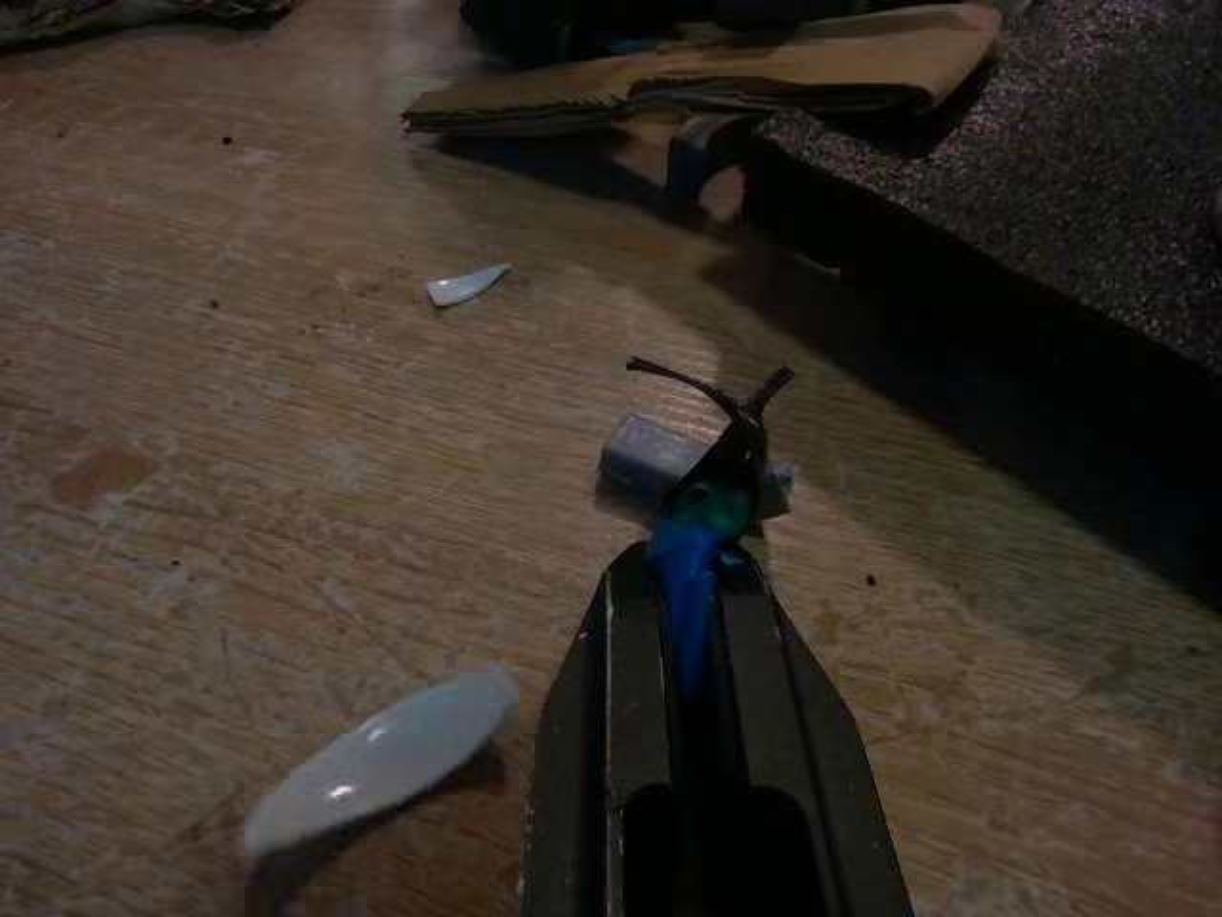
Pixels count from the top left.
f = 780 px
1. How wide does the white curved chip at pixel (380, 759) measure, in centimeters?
~1.1 cm
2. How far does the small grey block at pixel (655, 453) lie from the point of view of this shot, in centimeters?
~12.8 cm
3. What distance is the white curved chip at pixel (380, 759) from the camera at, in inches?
~3.8 in
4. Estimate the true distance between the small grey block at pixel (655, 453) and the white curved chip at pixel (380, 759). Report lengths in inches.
~2.4 in
